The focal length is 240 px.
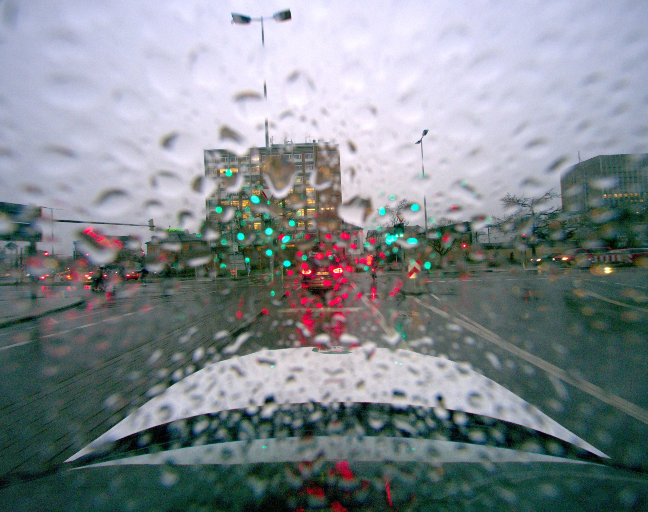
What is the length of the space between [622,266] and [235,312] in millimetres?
29332

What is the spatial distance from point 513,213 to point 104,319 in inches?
2216

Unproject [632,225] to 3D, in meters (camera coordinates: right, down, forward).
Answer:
(53.56, -5.00, 42.75)

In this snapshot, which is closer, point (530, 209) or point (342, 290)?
point (342, 290)

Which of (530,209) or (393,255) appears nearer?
(393,255)

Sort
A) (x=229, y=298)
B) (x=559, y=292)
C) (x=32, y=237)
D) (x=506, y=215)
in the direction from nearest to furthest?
(x=559, y=292) → (x=32, y=237) → (x=229, y=298) → (x=506, y=215)

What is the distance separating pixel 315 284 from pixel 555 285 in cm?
1003

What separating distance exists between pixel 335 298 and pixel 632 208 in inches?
2509

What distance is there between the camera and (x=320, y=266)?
32.0ft

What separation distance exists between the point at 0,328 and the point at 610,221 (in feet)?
236

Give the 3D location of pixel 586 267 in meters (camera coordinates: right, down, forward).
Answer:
(20.49, 0.99, 19.28)

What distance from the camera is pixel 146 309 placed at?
871 cm

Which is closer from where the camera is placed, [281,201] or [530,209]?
[281,201]

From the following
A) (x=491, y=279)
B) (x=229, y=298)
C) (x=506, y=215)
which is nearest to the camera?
(x=491, y=279)

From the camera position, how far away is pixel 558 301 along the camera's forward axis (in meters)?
7.45

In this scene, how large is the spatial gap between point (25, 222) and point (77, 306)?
10.2 m

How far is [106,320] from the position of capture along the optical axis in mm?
7170

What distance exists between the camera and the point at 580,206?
20649 mm

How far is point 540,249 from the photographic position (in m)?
52.1

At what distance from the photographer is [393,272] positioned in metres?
10.4

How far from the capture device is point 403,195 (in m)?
10.1

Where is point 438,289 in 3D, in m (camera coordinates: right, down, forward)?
(4.49, 1.40, 9.85)

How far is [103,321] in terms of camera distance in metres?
7.13
